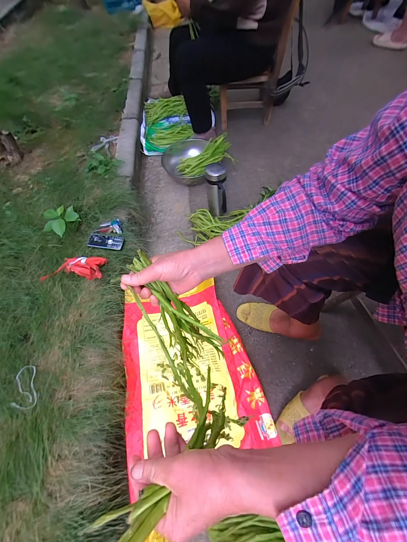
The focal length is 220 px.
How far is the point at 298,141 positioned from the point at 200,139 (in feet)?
2.051

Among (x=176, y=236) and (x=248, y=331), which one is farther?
(x=176, y=236)

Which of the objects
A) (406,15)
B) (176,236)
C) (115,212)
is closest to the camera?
(115,212)

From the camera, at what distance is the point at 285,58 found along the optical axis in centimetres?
104.4

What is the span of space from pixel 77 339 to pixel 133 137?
1.082 metres

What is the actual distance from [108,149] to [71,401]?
1.266 meters

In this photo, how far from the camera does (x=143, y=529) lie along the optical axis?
0.202m

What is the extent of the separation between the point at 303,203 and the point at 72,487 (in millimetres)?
726

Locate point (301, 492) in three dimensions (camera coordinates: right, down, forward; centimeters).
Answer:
(8.7, 19.7, 19.1)

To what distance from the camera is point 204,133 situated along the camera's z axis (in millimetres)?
1188

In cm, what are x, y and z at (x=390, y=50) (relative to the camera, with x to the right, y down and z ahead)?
(143.7, -169.5, 165.3)

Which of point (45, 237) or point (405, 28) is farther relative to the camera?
point (405, 28)

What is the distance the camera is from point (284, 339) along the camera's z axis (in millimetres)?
736

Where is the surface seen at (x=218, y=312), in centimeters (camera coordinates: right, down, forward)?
(5.0, 13.7, 70.5)

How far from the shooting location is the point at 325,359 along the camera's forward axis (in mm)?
695

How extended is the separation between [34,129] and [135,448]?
1947 millimetres

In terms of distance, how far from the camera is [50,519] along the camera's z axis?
44.7 centimetres

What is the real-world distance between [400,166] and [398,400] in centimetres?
30.3

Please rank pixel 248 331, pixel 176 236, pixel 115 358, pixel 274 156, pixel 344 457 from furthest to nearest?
pixel 274 156
pixel 176 236
pixel 248 331
pixel 115 358
pixel 344 457

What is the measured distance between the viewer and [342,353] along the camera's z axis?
699 mm

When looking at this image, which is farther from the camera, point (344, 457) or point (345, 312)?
point (345, 312)

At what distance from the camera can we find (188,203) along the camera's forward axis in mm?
1089

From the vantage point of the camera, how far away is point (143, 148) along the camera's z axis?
1.272 meters
